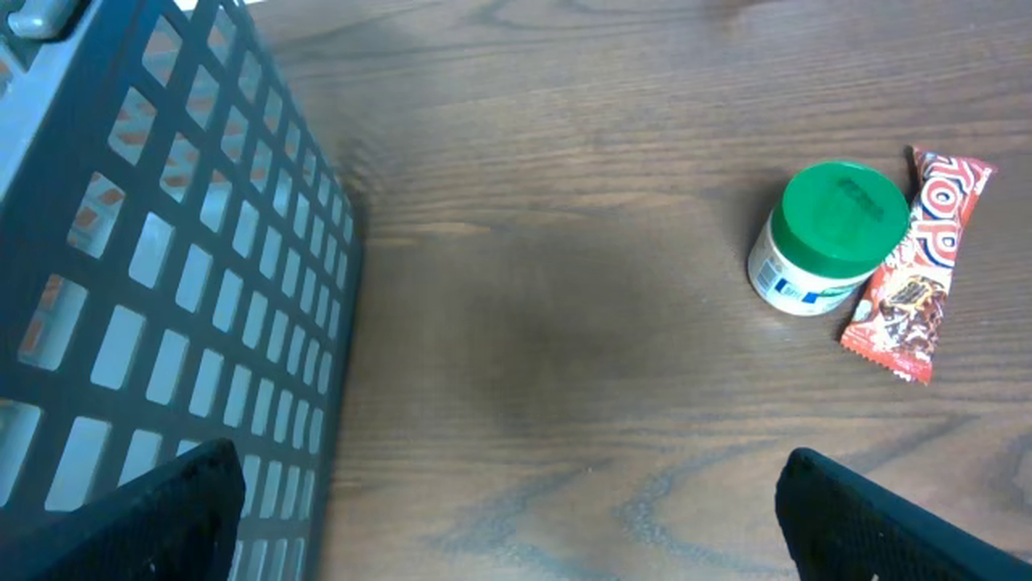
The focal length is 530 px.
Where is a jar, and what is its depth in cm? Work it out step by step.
Pixel: (836, 225)
Edges: (766, 301), (879, 172)
Apparent span = √((879 − 766)² + (301 − 172)²) = 171 px
Actual span ≈ 10.0 cm
Distance from the camera = focal length × actual span ÷ apparent span = 530 × 10.0 ÷ 171 = 31.0 cm
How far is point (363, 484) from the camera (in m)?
0.348
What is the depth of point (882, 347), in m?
0.334
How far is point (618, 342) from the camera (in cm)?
36.4
